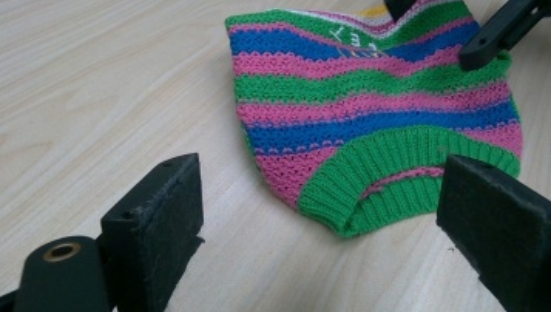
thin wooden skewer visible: 0
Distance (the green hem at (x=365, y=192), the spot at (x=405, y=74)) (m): 0.086
